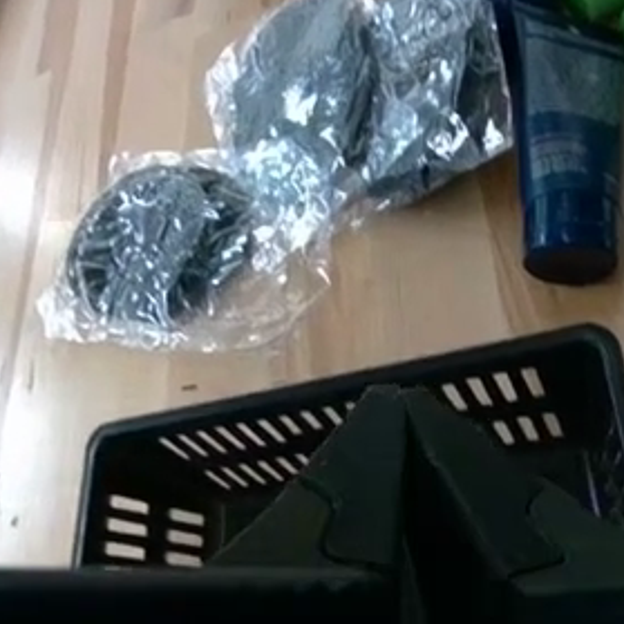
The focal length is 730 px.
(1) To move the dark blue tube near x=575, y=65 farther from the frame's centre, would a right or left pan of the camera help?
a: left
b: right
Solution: a
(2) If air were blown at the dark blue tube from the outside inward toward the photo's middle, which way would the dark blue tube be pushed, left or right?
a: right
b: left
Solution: b
